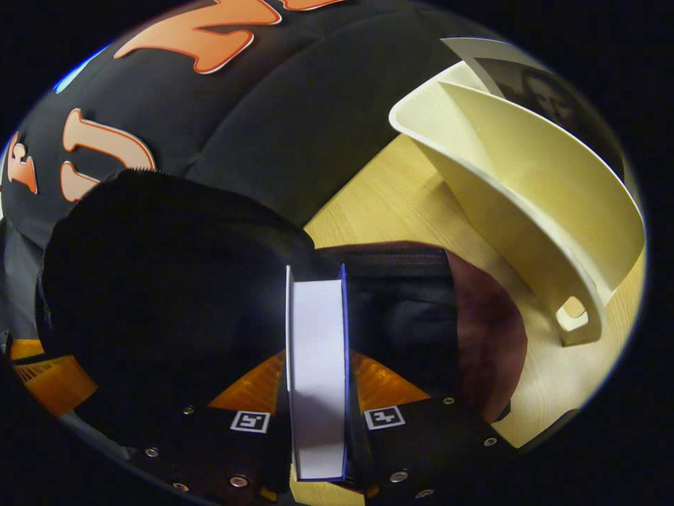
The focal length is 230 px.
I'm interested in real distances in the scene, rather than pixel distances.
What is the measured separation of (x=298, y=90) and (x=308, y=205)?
28.2 cm

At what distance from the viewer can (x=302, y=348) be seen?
112mm

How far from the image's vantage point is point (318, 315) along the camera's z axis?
12.3cm

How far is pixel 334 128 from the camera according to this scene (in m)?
0.354

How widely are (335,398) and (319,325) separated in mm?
49

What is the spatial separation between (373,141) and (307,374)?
468 millimetres

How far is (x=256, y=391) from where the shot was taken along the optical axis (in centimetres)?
8.2

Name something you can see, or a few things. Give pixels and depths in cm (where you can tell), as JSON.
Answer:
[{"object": "book", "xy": [316, 365], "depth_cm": 10.7}, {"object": "schoolbag", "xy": [489, 323]}, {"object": "bookshelf", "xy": [524, 211]}]

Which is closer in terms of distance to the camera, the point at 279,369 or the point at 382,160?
the point at 279,369

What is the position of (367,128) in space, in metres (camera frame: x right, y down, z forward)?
(0.068, -0.275, 0.377)

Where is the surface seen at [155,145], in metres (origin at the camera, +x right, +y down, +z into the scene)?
(-0.308, -0.224, 0.253)

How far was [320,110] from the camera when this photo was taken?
1.028 feet

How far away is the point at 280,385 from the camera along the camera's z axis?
91 mm

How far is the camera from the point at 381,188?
41.4cm

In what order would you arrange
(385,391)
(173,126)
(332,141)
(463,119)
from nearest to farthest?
(385,391)
(463,119)
(173,126)
(332,141)

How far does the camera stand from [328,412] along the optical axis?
0.094 metres

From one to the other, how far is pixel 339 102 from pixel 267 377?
428 mm

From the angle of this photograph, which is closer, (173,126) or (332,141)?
(173,126)
